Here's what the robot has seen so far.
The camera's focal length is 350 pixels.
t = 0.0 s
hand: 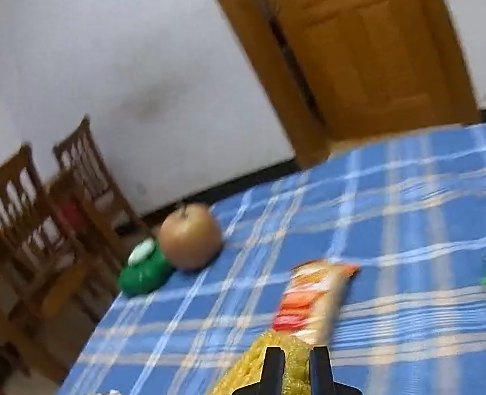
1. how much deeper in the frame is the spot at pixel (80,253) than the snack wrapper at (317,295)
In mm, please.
1130 mm
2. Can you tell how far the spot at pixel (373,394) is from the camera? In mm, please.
152 mm
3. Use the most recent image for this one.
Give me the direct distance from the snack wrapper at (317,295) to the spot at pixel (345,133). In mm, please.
1987 mm
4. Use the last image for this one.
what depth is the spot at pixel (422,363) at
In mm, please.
152 mm
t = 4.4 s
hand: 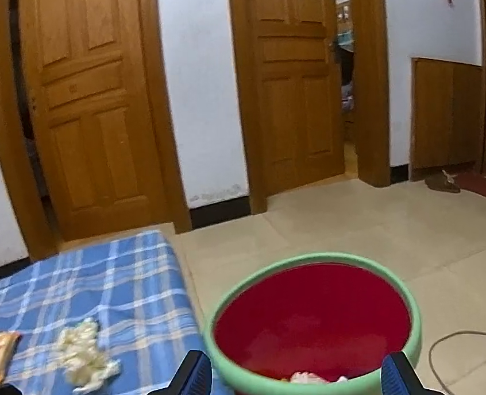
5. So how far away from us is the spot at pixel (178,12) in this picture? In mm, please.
1628 mm
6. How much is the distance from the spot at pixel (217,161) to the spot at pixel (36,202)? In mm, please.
1106 mm
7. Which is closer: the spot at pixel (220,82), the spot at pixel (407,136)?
The spot at pixel (220,82)
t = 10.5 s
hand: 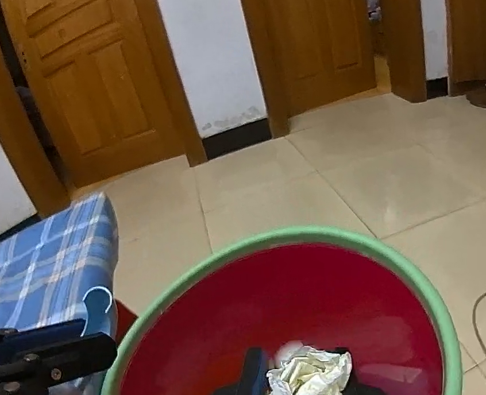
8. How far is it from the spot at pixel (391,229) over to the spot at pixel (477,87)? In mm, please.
1559 mm
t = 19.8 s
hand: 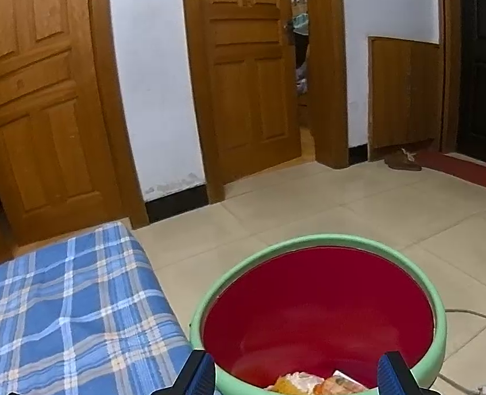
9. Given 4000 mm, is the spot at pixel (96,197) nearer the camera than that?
Yes
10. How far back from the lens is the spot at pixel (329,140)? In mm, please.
2297 mm
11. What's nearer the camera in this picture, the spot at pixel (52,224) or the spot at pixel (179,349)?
The spot at pixel (179,349)
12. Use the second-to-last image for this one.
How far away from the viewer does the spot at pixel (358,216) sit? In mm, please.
1137 mm
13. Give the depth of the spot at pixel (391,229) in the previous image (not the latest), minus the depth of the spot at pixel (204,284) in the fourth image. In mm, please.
-259 mm
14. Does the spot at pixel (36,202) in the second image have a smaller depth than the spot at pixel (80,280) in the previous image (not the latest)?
No
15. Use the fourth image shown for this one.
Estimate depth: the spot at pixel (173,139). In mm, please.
1799 mm
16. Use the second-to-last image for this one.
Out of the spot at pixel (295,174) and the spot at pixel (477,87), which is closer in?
The spot at pixel (295,174)
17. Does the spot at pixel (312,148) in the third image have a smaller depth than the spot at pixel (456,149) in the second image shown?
Yes
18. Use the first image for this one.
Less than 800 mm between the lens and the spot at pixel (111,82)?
No
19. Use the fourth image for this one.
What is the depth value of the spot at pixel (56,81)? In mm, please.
1672 mm
